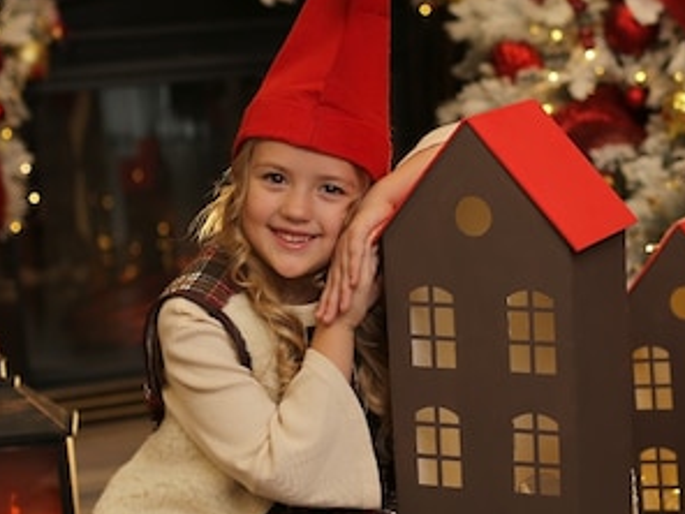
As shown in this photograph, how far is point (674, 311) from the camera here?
2.76m

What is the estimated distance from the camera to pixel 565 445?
92.4 inches

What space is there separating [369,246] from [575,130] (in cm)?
169

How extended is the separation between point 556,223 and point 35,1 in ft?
7.19

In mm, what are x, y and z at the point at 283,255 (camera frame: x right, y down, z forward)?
(-74, -1, 2544)

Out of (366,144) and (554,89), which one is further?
(554,89)

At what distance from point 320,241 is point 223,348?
0.18 m

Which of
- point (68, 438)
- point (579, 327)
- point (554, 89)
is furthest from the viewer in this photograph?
point (554, 89)

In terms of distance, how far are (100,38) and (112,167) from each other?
0.30 m

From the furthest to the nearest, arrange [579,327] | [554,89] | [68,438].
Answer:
1. [554,89]
2. [68,438]
3. [579,327]

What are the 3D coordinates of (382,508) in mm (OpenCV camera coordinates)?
(52, 322, 2600)

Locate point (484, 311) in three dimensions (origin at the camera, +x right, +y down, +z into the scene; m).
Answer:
(0.17, 0.06, 2.39)

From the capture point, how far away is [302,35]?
8.39 ft

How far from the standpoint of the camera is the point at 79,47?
4.50 m

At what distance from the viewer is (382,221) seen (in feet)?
8.16

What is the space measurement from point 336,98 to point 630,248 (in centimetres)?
161

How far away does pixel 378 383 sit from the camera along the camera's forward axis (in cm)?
258

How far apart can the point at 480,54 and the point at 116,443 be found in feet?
3.81

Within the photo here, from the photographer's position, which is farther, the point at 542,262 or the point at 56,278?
the point at 56,278

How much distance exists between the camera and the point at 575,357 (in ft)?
7.65

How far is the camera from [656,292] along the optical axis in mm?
2767

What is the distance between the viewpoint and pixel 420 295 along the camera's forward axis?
2426 millimetres

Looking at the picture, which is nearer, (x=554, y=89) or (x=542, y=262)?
(x=542, y=262)
